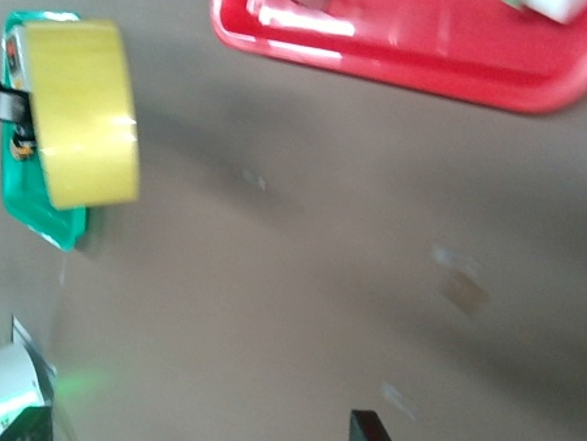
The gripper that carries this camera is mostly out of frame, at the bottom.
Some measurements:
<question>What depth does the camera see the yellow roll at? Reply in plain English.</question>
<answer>About 30 cm from the camera.</answer>
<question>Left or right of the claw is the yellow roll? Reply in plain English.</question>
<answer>Left!</answer>
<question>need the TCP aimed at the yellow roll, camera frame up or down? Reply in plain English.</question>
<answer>Camera frame says up.</answer>
